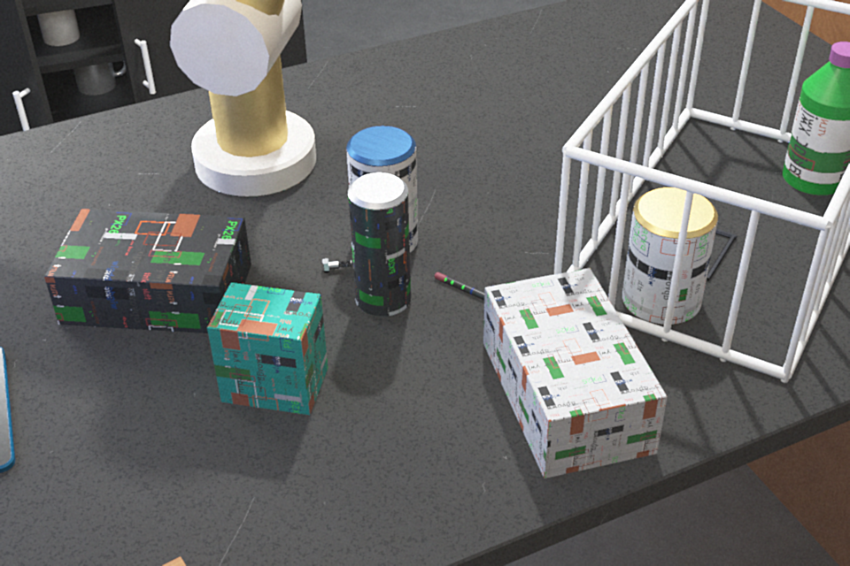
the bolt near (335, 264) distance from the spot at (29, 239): 325 mm
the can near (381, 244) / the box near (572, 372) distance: 212 mm
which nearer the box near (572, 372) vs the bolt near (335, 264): The box
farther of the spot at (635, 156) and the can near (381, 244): The spot at (635, 156)
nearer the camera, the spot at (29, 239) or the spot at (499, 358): The spot at (499, 358)
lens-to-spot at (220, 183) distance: 1205 mm
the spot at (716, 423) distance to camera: 953 mm
